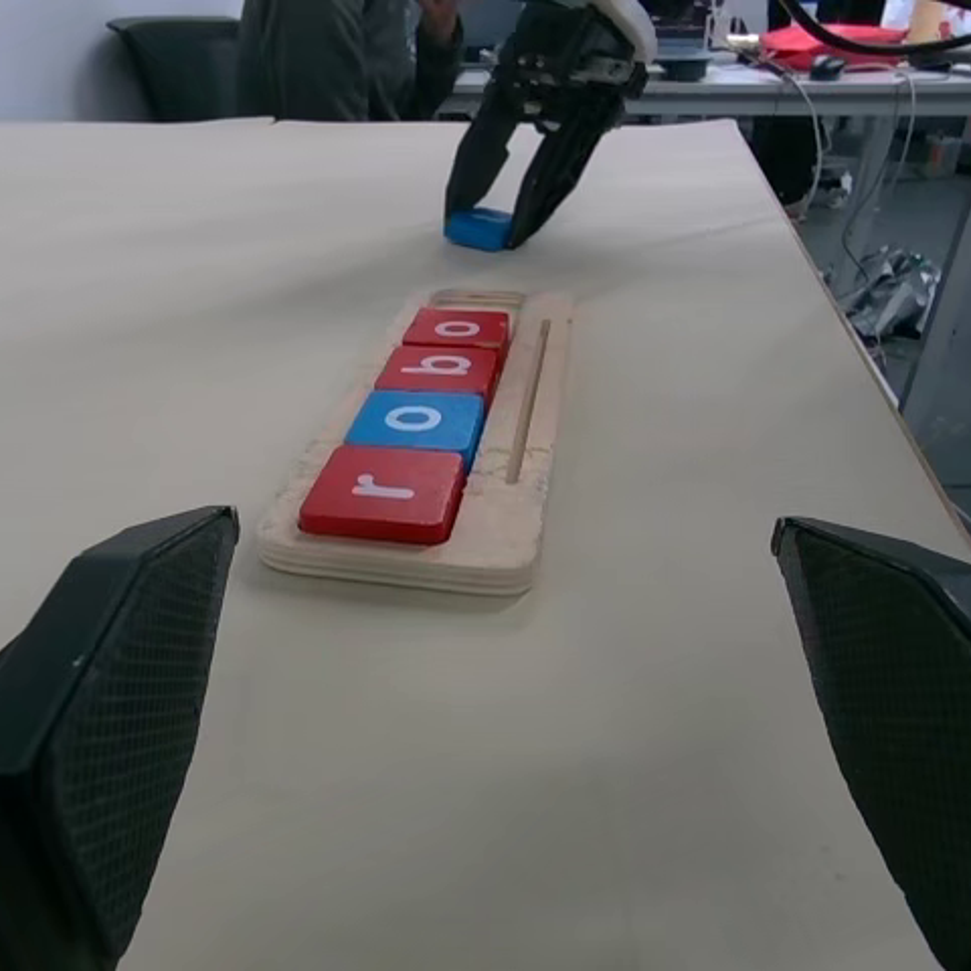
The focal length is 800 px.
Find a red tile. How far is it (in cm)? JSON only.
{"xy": [373, 494], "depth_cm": 16.3}
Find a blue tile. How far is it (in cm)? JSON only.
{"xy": [395, 419], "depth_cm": 19.0}
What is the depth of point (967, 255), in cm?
127.7
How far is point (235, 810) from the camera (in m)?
0.10
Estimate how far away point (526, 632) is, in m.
0.15
